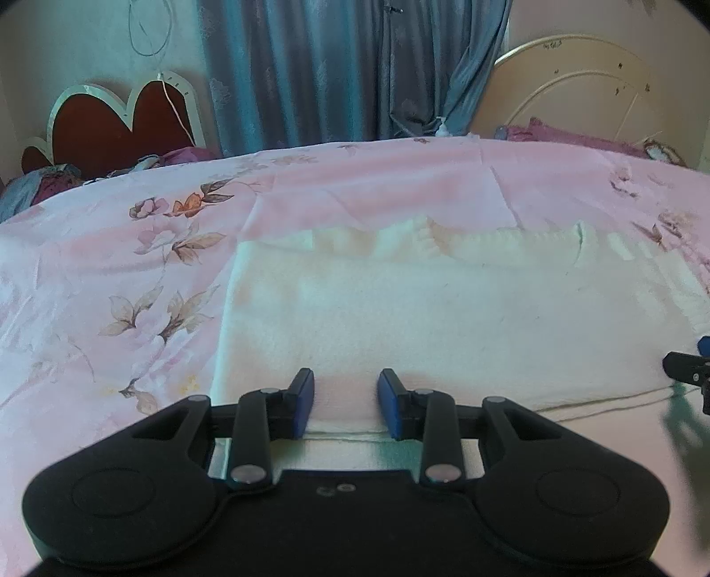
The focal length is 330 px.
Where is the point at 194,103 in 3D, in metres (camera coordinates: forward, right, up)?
(1.217, -0.715, 0.924)

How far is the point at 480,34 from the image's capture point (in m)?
0.99

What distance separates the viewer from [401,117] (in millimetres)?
1281

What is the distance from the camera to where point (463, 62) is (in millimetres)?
1105

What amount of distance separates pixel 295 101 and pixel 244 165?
110.0 centimetres

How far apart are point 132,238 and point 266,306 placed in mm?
196

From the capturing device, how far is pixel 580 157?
373 millimetres

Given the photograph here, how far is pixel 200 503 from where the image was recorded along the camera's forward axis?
1.90 inches

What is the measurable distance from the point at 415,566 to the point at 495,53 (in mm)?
1634

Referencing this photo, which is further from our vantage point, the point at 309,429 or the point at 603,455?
the point at 309,429

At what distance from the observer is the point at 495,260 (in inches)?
8.85

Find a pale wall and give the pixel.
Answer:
(66, 45)

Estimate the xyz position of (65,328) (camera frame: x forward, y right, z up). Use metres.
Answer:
(0.205, -0.241, -0.023)

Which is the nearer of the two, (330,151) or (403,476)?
(403,476)

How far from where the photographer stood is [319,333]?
185mm

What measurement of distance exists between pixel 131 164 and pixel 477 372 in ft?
6.02

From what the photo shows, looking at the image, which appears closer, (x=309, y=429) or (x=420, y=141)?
(x=309, y=429)

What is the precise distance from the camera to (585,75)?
1.04 meters
